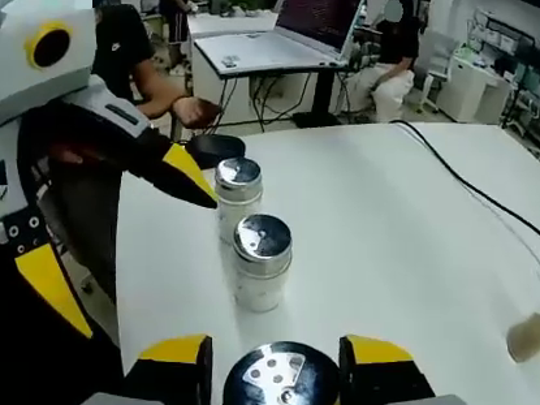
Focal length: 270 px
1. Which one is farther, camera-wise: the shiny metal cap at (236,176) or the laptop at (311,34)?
the laptop
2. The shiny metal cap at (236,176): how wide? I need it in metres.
0.041 metres
